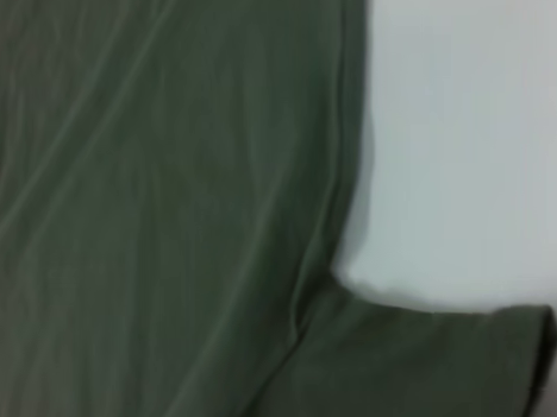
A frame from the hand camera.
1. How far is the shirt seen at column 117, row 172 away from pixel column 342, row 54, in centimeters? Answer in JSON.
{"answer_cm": 13}
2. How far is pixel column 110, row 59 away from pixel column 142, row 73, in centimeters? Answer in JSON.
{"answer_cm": 3}
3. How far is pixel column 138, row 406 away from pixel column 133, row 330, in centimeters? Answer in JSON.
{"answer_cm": 3}
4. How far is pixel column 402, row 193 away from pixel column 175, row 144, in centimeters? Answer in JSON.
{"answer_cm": 13}
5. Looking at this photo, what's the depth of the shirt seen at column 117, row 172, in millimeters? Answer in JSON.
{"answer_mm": 362}
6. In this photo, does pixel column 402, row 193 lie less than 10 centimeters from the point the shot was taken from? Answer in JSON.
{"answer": false}
